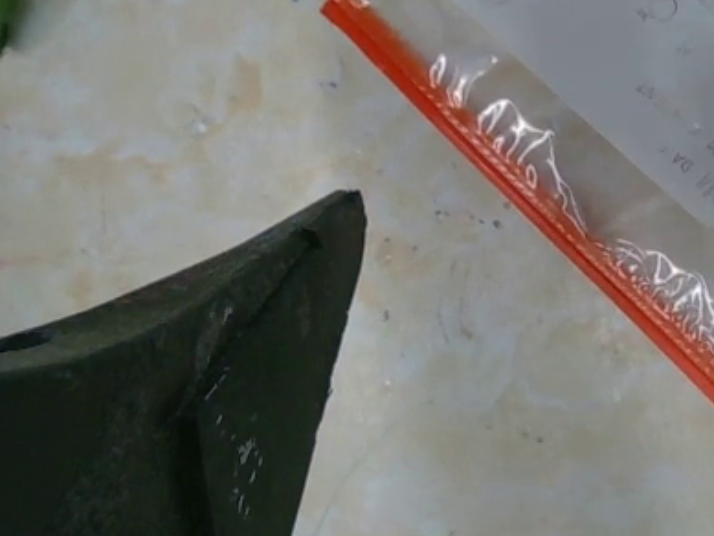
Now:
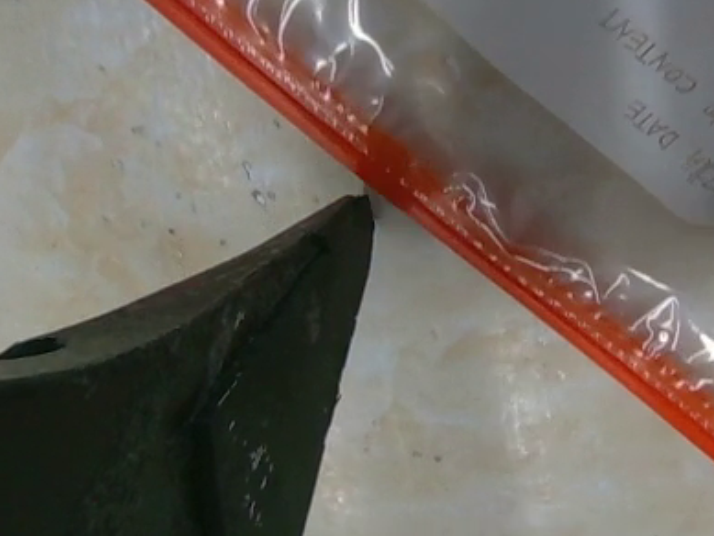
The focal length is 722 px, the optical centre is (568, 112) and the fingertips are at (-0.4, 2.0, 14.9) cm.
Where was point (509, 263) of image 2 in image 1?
[590, 252]
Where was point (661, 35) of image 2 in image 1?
[675, 98]
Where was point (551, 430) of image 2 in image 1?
[625, 413]
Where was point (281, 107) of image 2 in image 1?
[459, 145]
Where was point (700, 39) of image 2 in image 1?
[699, 100]
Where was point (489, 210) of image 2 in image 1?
[576, 208]
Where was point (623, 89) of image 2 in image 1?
[655, 132]
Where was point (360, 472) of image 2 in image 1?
[483, 451]
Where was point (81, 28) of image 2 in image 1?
[363, 111]
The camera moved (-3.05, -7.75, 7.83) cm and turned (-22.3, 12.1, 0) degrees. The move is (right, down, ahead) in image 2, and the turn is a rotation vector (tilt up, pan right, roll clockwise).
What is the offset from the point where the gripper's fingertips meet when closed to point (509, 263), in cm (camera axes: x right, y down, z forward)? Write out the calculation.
Match in image 1: (590, 252)
Lens distortion: small
With the camera's turn undone = (590, 252) rotated by (22.3, -12.1, 0) degrees = (434, -34)
Parallax in y = -34 - 263 = -297 px
Pixels from centre = -34 - 112 = -146 px
Depth = (focal length × move down - pixels from centre × move ahead) / parallax = (722 × (-7.75) - (-146) × 7.83) / (-297) = (-5595.5 - (-1143.18)) / (-297) = -4452.32 / (-297) = 15.0 cm
Right of the camera = (x - centre x) × depth / focal length = (509 - 568) × 15.0 / 722 = -1.2 cm
Down from the camera = (y - centre y) × depth / focal length = (263 - 112) × 15.0 / 722 = 3.1 cm
From the fingertips = (right, down, depth) - fingertips = (-1.2, 3.1, 15.0) - (-0.4, 2.0, 14.9) = (-0.8, 1.1, 0.1) cm
Is that point where the fingertips would close? yes
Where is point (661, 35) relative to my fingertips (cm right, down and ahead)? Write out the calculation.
Match in image 1: (675, 98)
Lens distortion: small
With the camera's turn undone = (675, 98) rotated by (22.3, -12.1, 0) degrees = (522, -200)
Parallax in y = -200 - 35 = -235 px
Pixels from centre = -200 - 112 = -312 px
Depth = (focal length × move down - pixels from centre × move ahead) / parallax = (722 × (-7.75) - (-312) × 7.83) / (-235) = (-5595.5 - (-2442.96)) / (-235) = -3152.54 / (-235) = 13.4 cm
Right of the camera = (x - centre x) × depth / focal length = (661 - 568) × 13.4 / 722 = 1.7 cm
Down from the camera = (y - centre y) × depth / focal length = (35 - 112) × 13.4 / 722 = -1.4 cm
From the fingertips = (right, down, depth) - fingertips = (1.7, -1.4, 13.4) - (-0.4, 2.0, 14.9) = (2.1, -3.4, -1.5) cm
Is that point where the fingertips would close? no
